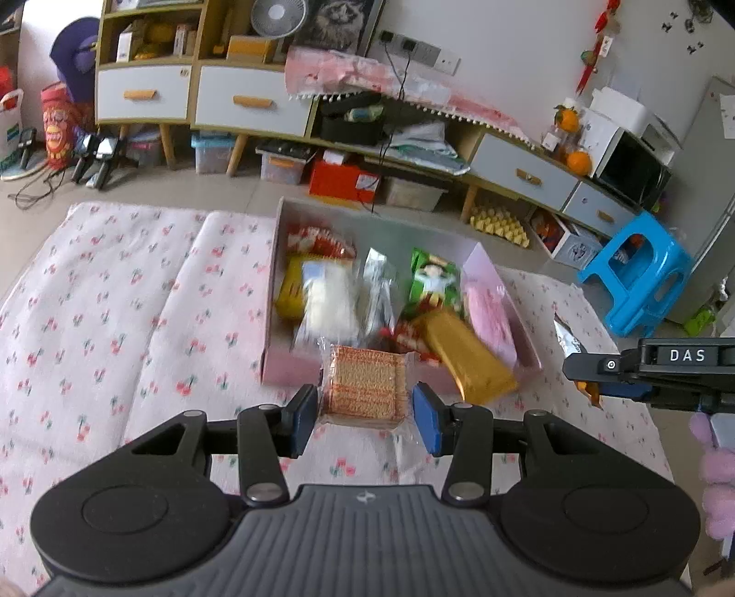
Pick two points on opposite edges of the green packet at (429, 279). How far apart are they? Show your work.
Physical size ≈ 4.7 cm
Edge pixels: (412, 279), (459, 281)
Apparent size = √((459 - 412)² + (281 - 279)²) = 47 px
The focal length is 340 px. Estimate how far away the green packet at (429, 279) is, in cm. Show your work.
Depth = focal length × physical size / apparent size = 340 × 4.7 / 47 = 34.0 cm
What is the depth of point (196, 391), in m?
0.223
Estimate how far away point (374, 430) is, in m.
0.245
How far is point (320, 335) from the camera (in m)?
0.226
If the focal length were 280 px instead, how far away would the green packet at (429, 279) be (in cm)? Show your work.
Depth = focal length × physical size / apparent size = 280 × 4.7 / 47 = 28.0 cm
